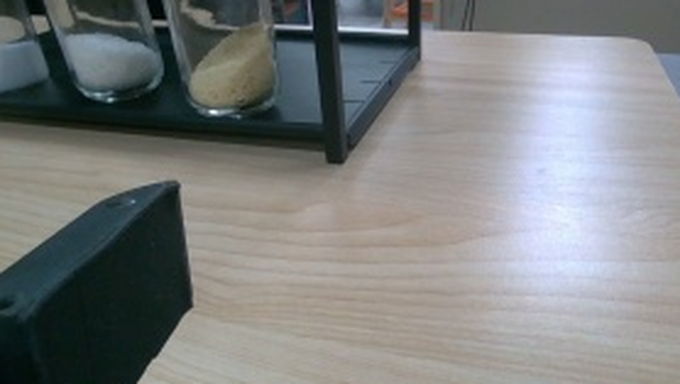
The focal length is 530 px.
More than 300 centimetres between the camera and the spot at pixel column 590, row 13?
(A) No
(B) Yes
A
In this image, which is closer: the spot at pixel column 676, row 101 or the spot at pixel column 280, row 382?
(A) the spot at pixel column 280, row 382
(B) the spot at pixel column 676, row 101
A
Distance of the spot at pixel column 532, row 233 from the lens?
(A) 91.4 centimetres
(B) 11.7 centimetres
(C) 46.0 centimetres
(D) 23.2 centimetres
D
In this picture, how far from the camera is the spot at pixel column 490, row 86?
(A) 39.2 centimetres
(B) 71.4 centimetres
A
